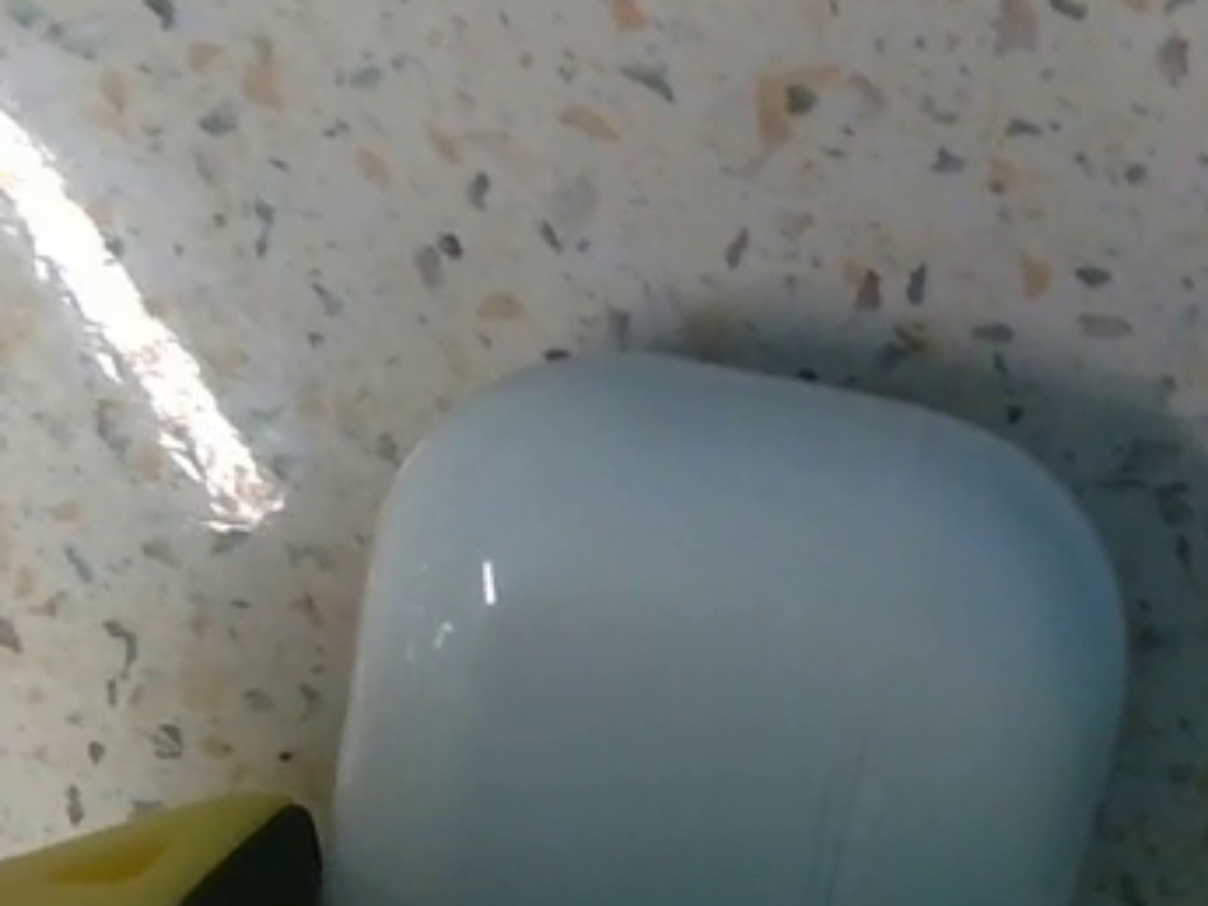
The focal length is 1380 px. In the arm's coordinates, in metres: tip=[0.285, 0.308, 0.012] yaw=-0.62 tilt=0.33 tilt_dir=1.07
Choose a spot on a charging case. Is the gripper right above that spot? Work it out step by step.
Charging case: at (719, 799)
Where the gripper would land: (809, 861)
Error right in the picture ≈ -0.004 m
Error up in the picture ≈ 0.013 m
Picture right, in the arm's axes = (cos(yaw), sin(yaw)) = (cos(-0.62), sin(-0.62)) = (0.814, -0.581)
Picture up, in the arm's axes = (-sin(yaw), cos(yaw)) = (0.581, 0.814)
Move = error right · picture right + error up · picture up = -0.004 · (0.814, -0.581) + 0.013 · (0.581, 0.814) = (0.004, 0.013) m
Goal = tip + move = (0.285, 0.308) + (0.004, 0.013) = (0.289, 0.321) m
Length of the move = √(0.004² + 0.013²) = 0.014 m
Lined up (within 0.02 m)? 0.014 < 0.02, so yes
